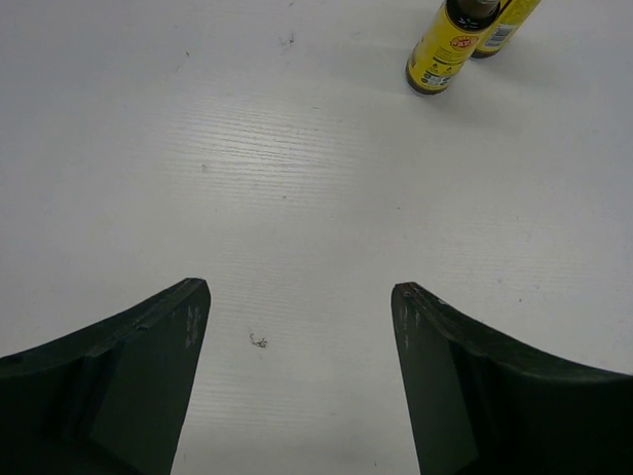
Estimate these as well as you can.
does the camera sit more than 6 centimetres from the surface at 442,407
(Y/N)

Y.

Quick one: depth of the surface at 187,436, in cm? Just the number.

33.7

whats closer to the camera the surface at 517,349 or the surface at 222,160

surface at 517,349

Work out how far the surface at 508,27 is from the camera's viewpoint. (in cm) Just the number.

33.0

